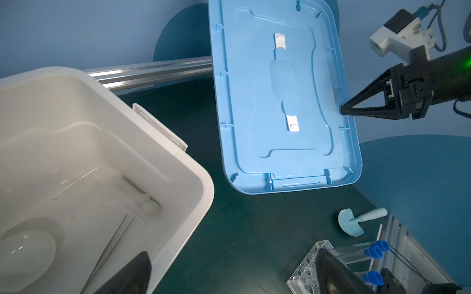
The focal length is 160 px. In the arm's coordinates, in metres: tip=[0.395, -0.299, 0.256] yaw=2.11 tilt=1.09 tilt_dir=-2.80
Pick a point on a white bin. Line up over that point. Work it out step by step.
White bin: pixel (178, 168)
Spot straight below the gripper: (180, 272)
Gap right in the image ≈ -0.035 m
Gap up in the image ≈ 0.095 m
Image right, in the arm's axes = (cos(yaw), sin(yaw)) = (cos(2.11), sin(2.11)) = (-0.513, 0.858)
Image up, in the arm's axes = (-sin(yaw), cos(yaw)) = (-0.858, -0.513)
Move = gap right × image right + gap up × image up = -0.035 × (-0.513, 0.858) + 0.095 × (-0.858, -0.513) = (-0.064, -0.079) m
Goal = tip + move = (0.395, -0.299) + (-0.064, -0.079) = (0.331, -0.378) m
Distance to move = √((-0.064)² + (-0.079)²) = 0.102 m
Already lined up (within 0.02 m)? 0.102 ≥ 0.02, so no
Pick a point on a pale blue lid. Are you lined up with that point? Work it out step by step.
Pale blue lid: pixel (280, 88)
Spot straight below the gripper: (180, 272)
Gap right in the image ≈ 0.096 m
Gap up in the image ≈ 0.231 m
Image right, in the arm's axes = (cos(yaw), sin(yaw)) = (cos(2.11), sin(2.11)) = (-0.513, 0.858)
Image up, in the arm's axes = (-sin(yaw), cos(yaw)) = (-0.858, -0.513)
Move = gap right × image right + gap up × image up = 0.096 × (-0.513, 0.858) + 0.231 × (-0.858, -0.513) = (-0.247, -0.036) m
Goal = tip + move = (0.395, -0.299) + (-0.247, -0.036) = (0.148, -0.335) m
Distance to move = √((-0.247)² + (-0.036)²) = 0.250 m
Lined up (within 0.02 m)? 0.250 ≥ 0.02, so no
